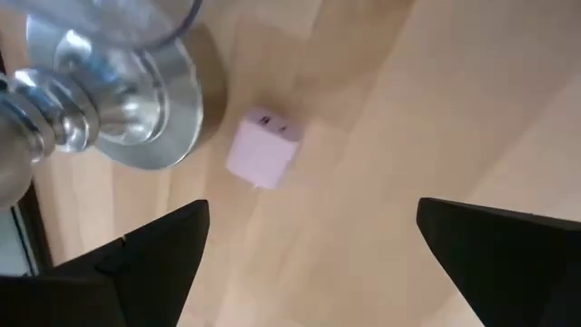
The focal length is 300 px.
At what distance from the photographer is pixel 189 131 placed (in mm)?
198

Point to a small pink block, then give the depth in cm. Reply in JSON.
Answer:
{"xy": [261, 149], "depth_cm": 19.6}

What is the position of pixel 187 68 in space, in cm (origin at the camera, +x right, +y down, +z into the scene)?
(-6.4, -5.9, 18.4)

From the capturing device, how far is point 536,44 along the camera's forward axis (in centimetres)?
15.3

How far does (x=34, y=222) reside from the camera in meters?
0.361

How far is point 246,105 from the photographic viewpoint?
0.214m

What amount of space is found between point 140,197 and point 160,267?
0.825 ft

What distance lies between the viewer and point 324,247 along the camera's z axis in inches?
10.41

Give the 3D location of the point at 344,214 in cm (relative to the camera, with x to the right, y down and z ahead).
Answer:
(4.5, 4.2, 24.0)

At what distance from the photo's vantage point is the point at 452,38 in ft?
0.527

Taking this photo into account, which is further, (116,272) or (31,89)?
(31,89)

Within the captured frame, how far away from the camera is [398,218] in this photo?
229 mm

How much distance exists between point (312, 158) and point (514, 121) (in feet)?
0.419

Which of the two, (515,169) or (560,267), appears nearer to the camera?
(560,267)

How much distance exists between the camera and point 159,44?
171 millimetres

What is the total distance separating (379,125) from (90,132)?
0.177 metres

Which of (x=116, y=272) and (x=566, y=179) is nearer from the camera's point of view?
(x=116, y=272)

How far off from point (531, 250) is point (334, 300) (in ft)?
0.860
